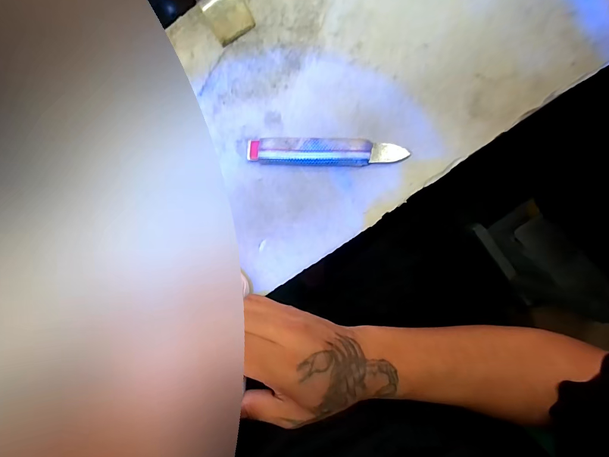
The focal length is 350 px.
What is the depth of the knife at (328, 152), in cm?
37.1
